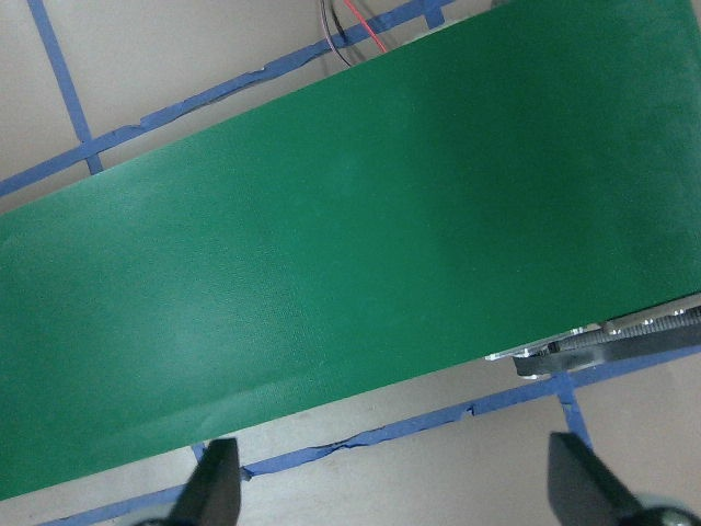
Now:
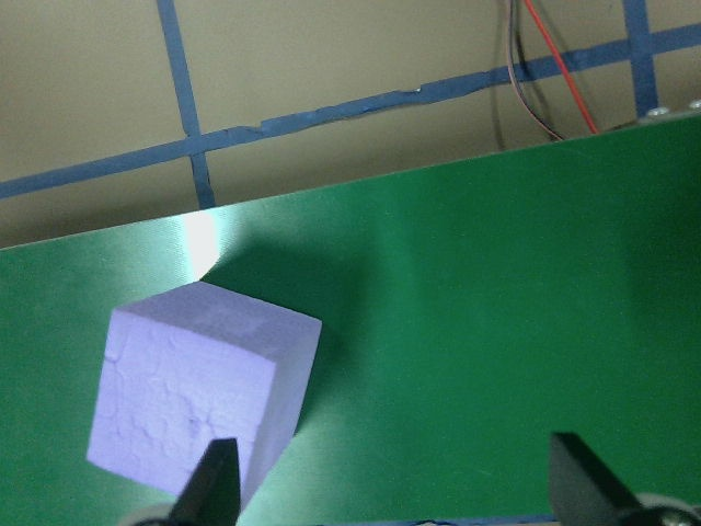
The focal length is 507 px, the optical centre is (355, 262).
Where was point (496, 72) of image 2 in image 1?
[322, 43]
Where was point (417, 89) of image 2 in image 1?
[262, 68]
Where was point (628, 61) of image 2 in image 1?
[422, 16]
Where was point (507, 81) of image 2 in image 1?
[330, 49]
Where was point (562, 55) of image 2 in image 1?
[369, 20]
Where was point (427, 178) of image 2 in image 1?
[250, 118]
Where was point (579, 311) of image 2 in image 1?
[389, 203]
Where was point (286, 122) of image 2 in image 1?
[161, 115]
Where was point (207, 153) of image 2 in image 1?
[100, 154]
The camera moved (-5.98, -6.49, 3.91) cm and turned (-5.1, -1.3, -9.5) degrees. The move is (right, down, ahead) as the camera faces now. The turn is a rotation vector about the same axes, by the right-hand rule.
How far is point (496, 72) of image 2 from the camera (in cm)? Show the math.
In image 1: (322, 43)
Lens distortion: small
Corrected for the turn = (322, 43) rotated by (5.1, 1.3, 9.5) degrees = (374, -14)
Shift in x = 374 - 496 = -122 px
Pixels from centre = 374 - 355 = 19 px
Depth = (focal length * move right - pixels from centre * move ahead) / shift = (507 * (-5.98) - 19 * 3.91) / (-122) = (-3031.86 - 74.29) / (-122) = -3106.15 / (-122) = 25.5 cm
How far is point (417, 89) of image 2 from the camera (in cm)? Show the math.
In image 1: (262, 68)
Lens distortion: small
Corrected for the turn = (262, 68) rotated by (5.1, 1.3, 9.5) degrees = (309, 3)
Shift in x = 309 - 417 = -108 px
Pixels from centre = 309 - 355 = -46 px
Depth = (focal length * move right - pixels from centre * move ahead) / shift = (507 * (-5.98) - (-46) * 3.91) / (-108) = (-3031.86 - (-179.86)) / (-108) = -2852 / (-108) = 26.4 cm
